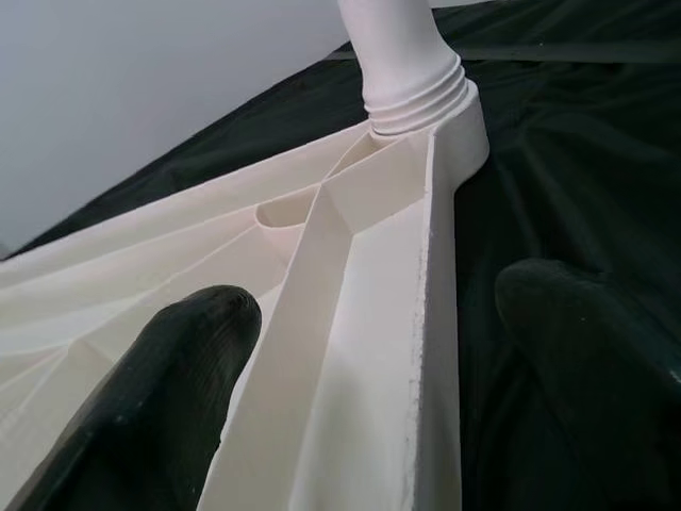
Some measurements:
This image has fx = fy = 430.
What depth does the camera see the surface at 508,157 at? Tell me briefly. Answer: Estimated at 9.2 inches.
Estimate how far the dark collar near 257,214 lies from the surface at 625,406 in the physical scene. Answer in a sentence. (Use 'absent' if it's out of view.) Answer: absent
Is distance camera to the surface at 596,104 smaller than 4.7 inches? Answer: No
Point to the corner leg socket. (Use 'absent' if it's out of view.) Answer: 465,137
